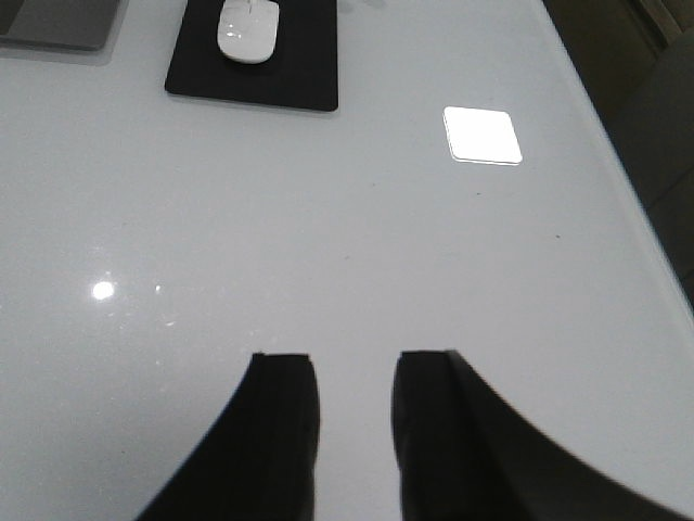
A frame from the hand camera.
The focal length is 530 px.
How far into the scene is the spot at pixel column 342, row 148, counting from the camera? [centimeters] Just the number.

49.4

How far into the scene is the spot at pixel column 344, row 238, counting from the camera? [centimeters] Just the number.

43.4

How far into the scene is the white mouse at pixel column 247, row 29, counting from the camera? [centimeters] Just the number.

53.8

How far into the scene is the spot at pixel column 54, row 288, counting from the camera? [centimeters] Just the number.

37.0

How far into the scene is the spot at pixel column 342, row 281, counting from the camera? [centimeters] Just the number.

41.0

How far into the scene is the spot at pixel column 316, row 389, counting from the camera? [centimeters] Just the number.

11.4

